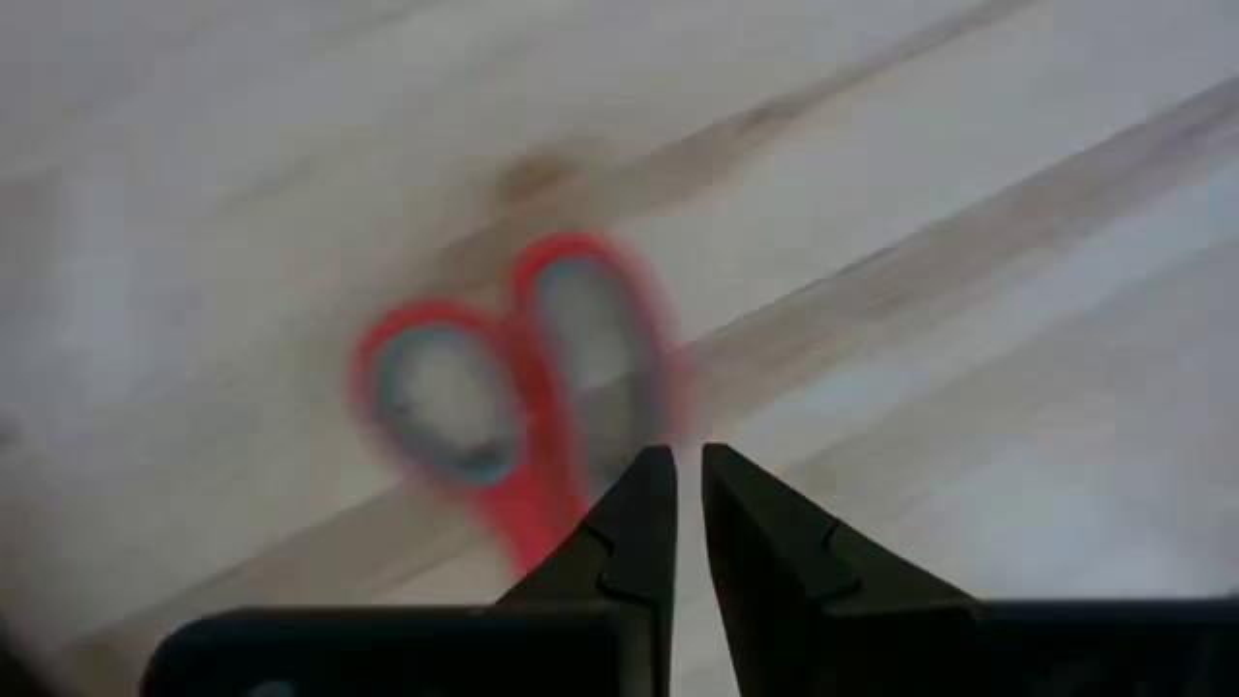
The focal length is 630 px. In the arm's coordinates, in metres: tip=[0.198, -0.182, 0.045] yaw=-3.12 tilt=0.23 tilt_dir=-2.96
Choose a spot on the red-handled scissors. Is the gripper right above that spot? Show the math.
Red-handled scissors: pixel (508, 388)
Going straight down, the gripper lands at: (618, 368)
Error right in the image ~ -0.028 m
Error up in the image ~ -0.002 m
Image right, in the arm's axes = (cos(yaw), sin(yaw)) = (cos(-3.12), sin(-3.12)) = (-1.000, -0.022)
Image up, in the arm's axes = (-sin(yaw), cos(yaw)) = (0.022, -1.000)
Move = error right * image right + error up * image up = -0.028 * (-1.000, -0.022) + (-0.002) * (0.022, -1.000) = (0.028, 0.003) m
Target = tip + move = (0.198, -0.182) + (0.028, 0.003) = (0.226, -0.179) m
Length of the move = sqrt(0.028**2 + 0.003**2) = 0.028 m
Lined up (within 0.02 m)? 0.028 >= 0.02, so no
